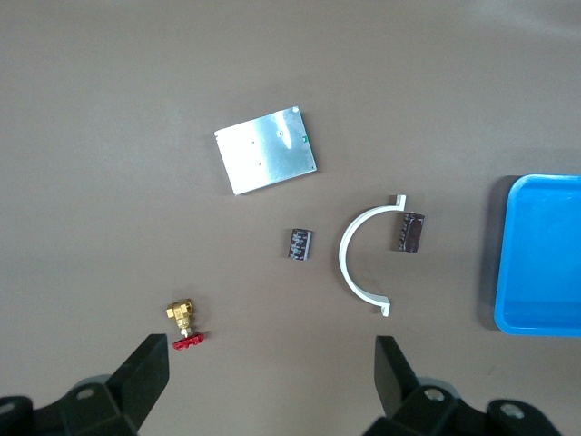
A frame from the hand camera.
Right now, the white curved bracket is 43.9 cm from the gripper tips.
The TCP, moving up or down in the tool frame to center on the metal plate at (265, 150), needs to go 13.7 cm up.
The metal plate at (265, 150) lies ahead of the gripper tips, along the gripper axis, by 37.3 cm.
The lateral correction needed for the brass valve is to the left.
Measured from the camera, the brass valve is 57.1 cm away.
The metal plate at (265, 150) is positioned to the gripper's left.
